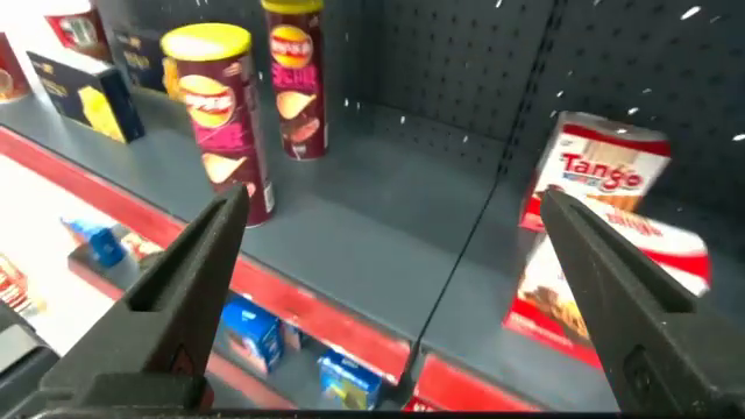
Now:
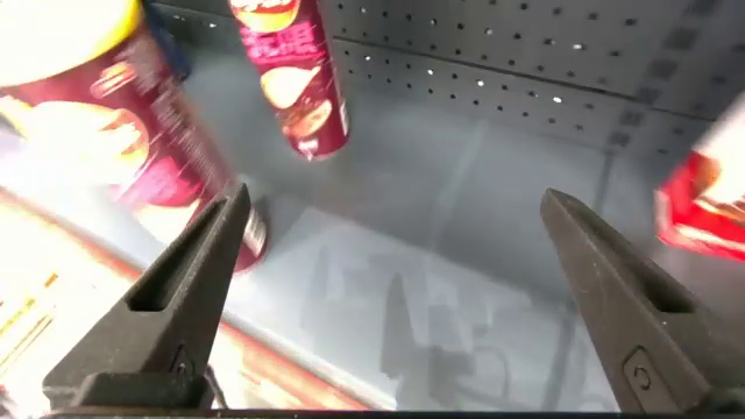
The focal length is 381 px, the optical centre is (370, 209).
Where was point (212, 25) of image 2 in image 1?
hidden
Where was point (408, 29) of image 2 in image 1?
[374, 85]
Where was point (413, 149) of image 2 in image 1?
[370, 164]
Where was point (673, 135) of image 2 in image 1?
[531, 167]
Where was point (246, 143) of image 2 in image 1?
hidden
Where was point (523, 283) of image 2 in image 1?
[430, 243]
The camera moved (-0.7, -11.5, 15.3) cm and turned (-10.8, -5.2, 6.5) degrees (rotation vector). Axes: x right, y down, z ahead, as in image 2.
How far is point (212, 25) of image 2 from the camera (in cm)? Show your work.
Match in image 1: hidden, so can't triangulate
Depth ≈ 46.6 cm
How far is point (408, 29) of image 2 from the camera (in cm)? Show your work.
Match in image 1: (374, 85)
Lens distortion: small
Without the rotation = (374, 85) rotated by (10.8, 5.2, -6.5) degrees = (391, -3)
Shift in y = -3 − 29 = -32 px
Pixels from centre = -3 − 209 = -212 px
Depth = (focal length × move down − pixels from centre × move ahead) ÷ shift = (381 × (-11.5) − (-212) × 15.3) ÷ (-32) = (-4381.5 − (-3243.6)) ÷ (-32) = -1137.9 ÷ (-32) = 35.6 cm
